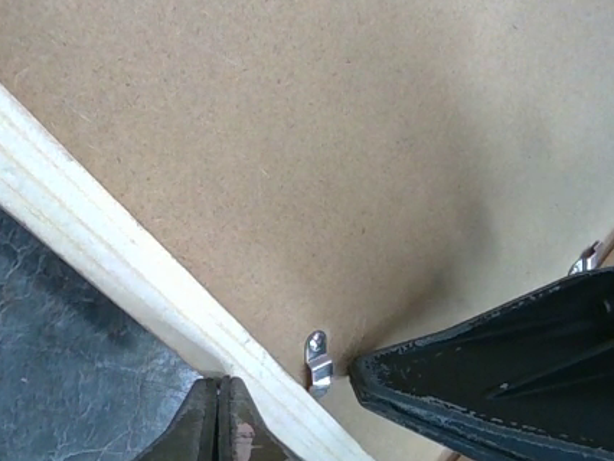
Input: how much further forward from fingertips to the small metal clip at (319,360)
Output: 2.6 centimeters
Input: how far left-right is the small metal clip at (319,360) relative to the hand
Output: right by 3.0 centimeters
